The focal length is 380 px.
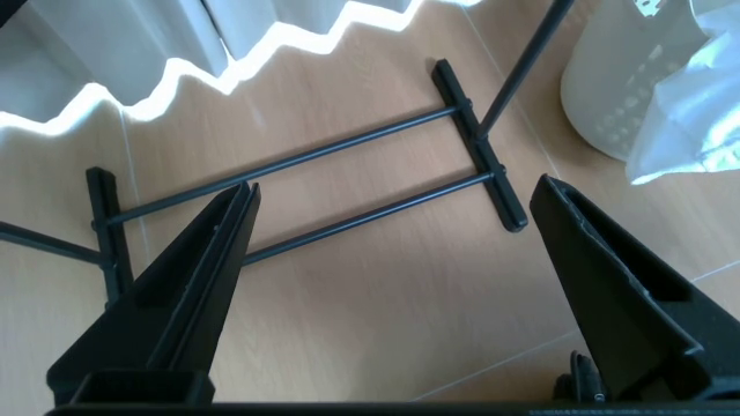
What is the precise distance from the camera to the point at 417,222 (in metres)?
0.764

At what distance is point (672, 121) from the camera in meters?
0.535

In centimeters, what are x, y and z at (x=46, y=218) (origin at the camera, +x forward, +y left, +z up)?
(76.5, 65.0, -2.3)

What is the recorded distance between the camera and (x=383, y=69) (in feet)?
2.860

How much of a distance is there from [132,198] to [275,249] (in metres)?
0.329

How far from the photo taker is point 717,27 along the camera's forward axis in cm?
47.3

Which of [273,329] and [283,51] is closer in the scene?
[273,329]

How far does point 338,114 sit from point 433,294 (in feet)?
1.412

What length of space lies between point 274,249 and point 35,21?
0.542 meters

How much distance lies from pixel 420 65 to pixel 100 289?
0.816 meters

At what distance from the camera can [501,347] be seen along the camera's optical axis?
69.3cm

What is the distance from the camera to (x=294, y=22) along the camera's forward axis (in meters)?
0.833

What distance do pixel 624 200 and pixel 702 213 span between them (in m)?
0.158

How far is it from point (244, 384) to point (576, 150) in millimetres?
814

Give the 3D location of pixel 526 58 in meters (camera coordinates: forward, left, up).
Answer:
(0.541, -0.229, 0.215)

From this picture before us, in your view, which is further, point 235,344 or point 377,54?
point 377,54

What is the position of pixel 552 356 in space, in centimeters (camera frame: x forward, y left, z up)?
(68.8, -33.9, -27.3)

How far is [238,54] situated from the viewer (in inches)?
32.19

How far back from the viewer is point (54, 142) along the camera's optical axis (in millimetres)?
813

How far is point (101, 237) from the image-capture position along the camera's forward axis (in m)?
0.718
